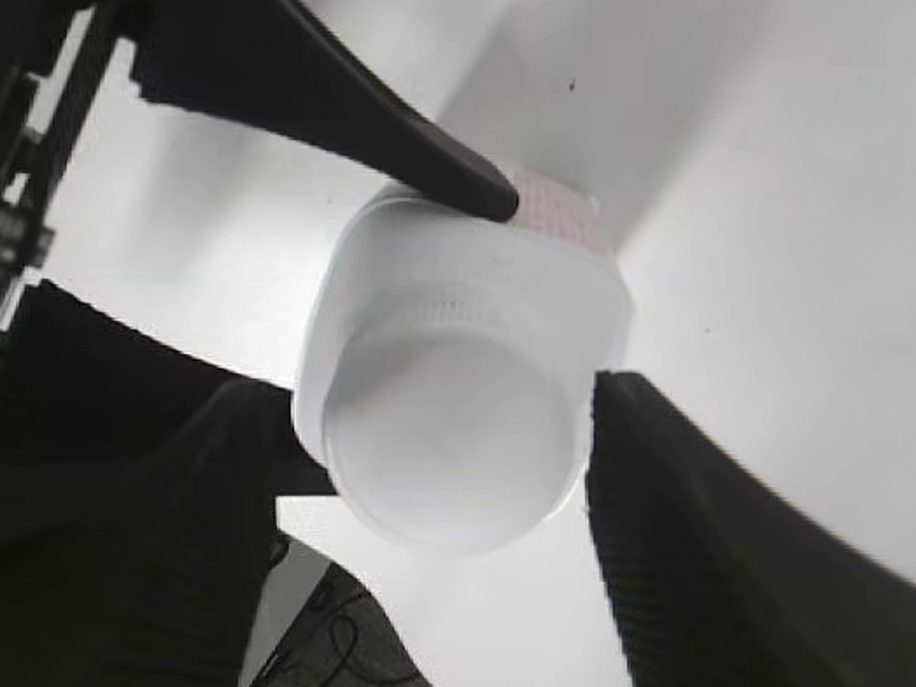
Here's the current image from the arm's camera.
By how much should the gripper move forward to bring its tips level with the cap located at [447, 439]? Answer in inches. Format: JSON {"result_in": 0.3}
